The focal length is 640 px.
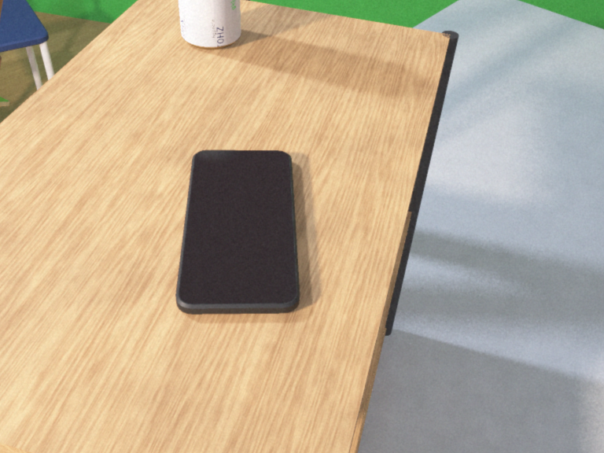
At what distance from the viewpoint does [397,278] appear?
2.740 feet

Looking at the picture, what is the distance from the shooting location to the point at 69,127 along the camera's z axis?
1.561 ft

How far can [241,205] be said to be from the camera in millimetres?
409

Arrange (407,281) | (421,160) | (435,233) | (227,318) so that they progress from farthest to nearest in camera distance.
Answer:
(435,233) > (407,281) > (421,160) > (227,318)

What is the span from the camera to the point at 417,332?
0.926 meters

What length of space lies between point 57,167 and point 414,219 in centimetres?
44.1

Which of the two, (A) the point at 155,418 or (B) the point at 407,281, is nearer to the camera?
(A) the point at 155,418

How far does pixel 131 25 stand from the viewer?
595 mm

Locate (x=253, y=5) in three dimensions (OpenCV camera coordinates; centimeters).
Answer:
(-4.8, -21.8, 63.7)

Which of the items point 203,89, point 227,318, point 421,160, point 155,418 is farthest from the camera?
point 421,160

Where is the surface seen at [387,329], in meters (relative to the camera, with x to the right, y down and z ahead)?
(0.120, 0.145, 0.908)

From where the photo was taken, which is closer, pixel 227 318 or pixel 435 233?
pixel 227 318

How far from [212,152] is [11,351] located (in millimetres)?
185

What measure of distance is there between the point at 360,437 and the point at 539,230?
519 mm

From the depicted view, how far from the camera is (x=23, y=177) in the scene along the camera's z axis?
432 millimetres

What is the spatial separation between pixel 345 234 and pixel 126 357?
15.2 cm

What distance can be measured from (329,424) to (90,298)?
0.494 ft

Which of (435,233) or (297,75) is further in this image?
(435,233)

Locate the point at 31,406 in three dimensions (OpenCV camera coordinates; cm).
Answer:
(-13.0, 8.7, 30.9)

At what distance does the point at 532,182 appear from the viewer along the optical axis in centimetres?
118.9

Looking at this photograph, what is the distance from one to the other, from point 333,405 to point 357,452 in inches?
19.32

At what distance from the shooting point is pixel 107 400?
0.314m

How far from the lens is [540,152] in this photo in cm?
125.8
